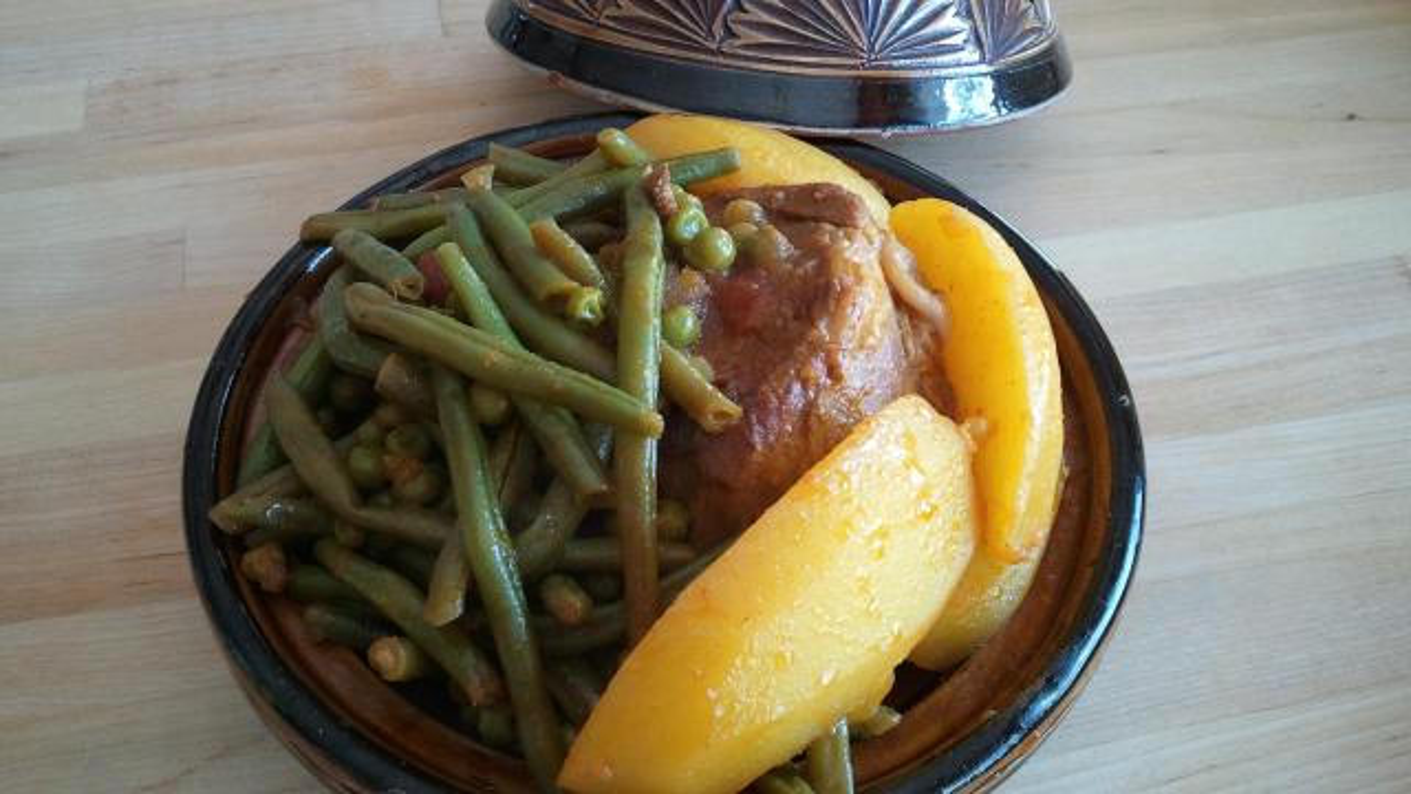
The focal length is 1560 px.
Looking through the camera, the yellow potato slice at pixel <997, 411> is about 339 mm away.
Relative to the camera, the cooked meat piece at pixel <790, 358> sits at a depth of 339 mm.
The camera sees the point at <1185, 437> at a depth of 444 mm.
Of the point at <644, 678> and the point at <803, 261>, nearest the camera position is the point at <644, 678>.
